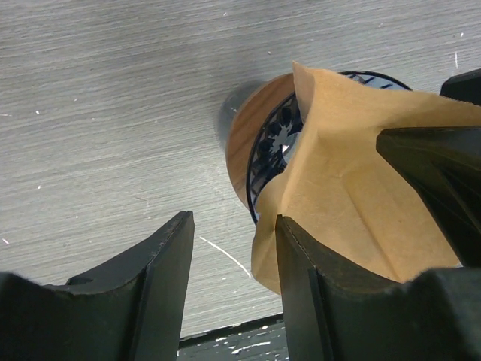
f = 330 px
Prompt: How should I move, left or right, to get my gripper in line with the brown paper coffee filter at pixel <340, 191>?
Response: right

